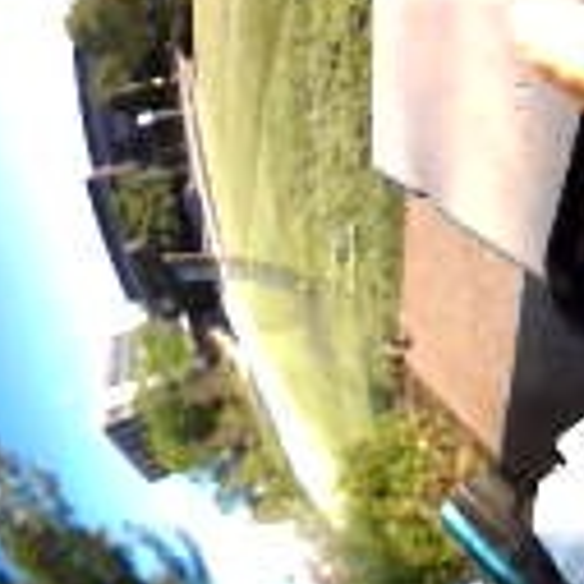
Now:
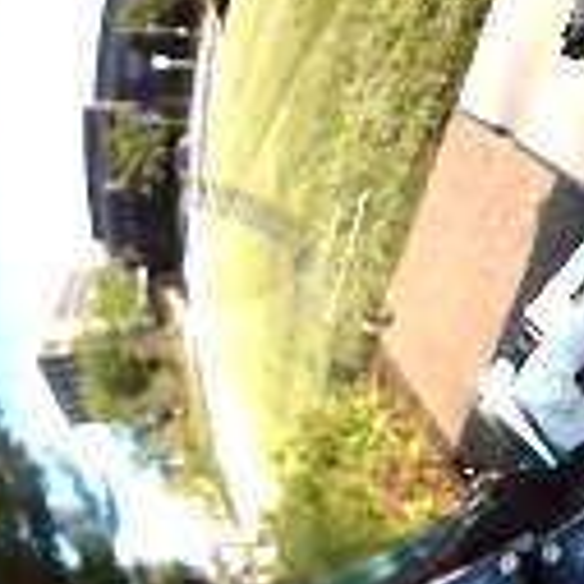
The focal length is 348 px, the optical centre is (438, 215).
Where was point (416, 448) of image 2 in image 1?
[462, 461]
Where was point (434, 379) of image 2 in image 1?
[465, 394]
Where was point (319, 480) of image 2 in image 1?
[375, 512]
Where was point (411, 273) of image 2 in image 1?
[416, 296]
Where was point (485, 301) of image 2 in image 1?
[492, 319]
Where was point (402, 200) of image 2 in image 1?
[387, 224]
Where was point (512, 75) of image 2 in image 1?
[414, 124]
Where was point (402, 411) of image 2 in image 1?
[442, 427]
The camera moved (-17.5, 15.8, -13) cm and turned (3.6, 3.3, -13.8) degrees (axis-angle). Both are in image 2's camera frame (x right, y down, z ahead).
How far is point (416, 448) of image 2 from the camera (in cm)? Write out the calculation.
Same point in image 1: (462, 461)
Lens distortion: too large to triangulate
Estimated depth ≈ 177.2 cm
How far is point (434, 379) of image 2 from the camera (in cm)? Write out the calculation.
Same point in image 1: (465, 394)
Lens distortion: too large to triangulate
Estimated depth ≈ 172.9 cm
